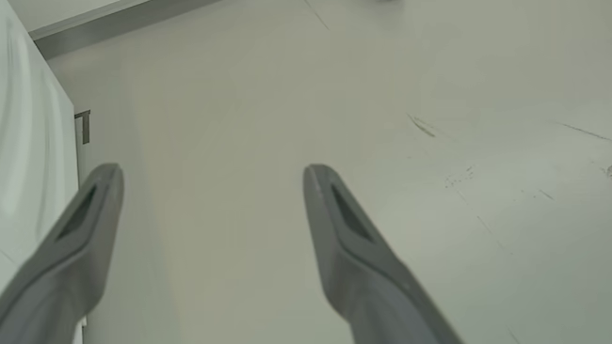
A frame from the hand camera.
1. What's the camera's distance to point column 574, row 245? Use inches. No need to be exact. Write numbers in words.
Twenty-one inches.
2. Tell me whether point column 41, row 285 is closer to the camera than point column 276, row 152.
Yes.
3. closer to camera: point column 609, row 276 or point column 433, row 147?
Point column 609, row 276.
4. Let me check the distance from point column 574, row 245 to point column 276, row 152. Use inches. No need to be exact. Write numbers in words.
Thirteen inches.
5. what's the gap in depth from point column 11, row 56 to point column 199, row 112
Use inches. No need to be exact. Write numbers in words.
Eight inches.
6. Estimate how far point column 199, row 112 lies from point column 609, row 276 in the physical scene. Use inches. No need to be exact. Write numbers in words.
Twenty-one inches.
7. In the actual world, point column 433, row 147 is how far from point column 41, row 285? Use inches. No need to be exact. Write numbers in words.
Twenty-three inches.
